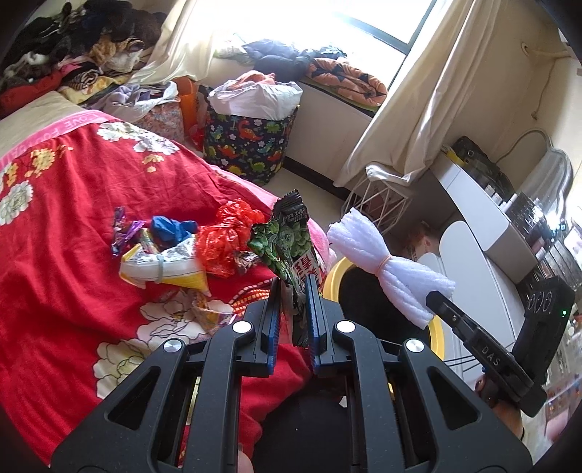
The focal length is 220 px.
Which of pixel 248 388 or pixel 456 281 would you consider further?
pixel 456 281

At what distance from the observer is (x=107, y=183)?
0.275 meters

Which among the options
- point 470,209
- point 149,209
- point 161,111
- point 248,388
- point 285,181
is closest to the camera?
point 248,388

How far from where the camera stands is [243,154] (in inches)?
46.61

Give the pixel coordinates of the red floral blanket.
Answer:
(54,254)

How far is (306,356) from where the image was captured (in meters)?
0.266

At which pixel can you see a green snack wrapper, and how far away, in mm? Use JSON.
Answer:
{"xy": [287, 247], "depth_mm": 113}

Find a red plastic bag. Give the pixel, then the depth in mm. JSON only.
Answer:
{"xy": [226, 239], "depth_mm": 274}

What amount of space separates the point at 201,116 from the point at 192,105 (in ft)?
0.414

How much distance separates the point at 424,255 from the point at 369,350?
100.7 cm

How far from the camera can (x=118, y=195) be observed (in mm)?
270

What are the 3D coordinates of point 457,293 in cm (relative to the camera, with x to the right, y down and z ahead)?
(55.1, 20.6, 56.6)

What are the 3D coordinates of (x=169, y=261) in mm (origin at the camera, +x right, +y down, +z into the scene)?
(-122, 30, 202)

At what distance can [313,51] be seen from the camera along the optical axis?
1181 millimetres

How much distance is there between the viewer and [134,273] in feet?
0.576

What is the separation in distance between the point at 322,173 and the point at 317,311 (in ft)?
5.192

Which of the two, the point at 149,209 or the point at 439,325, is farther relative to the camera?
the point at 439,325

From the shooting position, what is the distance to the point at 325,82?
3.969 ft

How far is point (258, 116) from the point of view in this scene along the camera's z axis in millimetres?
1023

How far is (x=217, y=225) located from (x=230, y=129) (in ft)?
3.281

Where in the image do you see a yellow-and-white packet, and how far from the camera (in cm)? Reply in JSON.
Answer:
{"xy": [163, 269], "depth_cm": 19.4}
